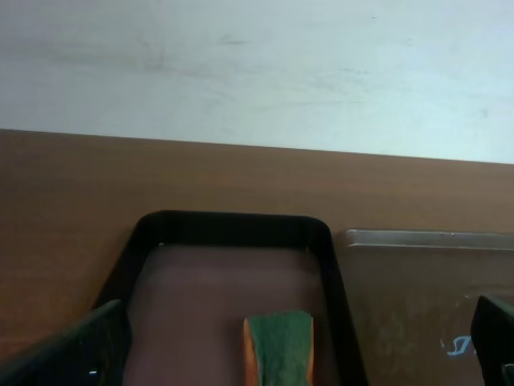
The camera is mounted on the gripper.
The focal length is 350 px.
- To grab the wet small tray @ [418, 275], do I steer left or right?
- Right.
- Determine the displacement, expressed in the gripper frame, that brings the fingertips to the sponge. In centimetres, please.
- Left 1.9 cm / down 13.1 cm / forward 11.2 cm.
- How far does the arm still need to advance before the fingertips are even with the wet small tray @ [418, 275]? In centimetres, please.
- ~22.4 cm.
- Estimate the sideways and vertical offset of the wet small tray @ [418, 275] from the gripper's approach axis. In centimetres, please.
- Right 12.1 cm / down 16.8 cm.
